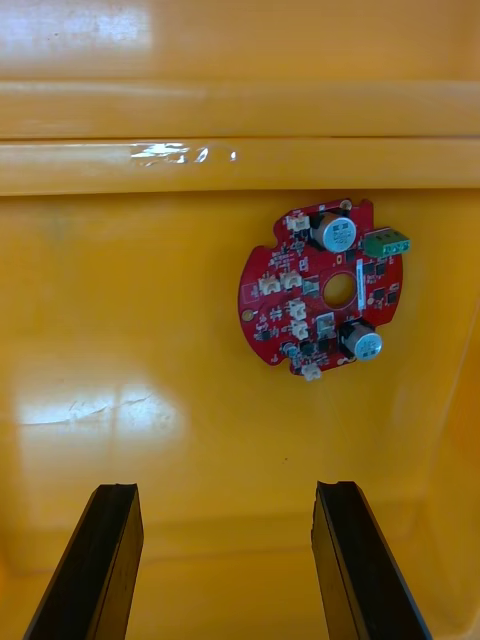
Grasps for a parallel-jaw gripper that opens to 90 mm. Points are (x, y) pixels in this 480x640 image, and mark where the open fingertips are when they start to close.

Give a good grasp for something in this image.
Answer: [[224, 303], [382, 283]]

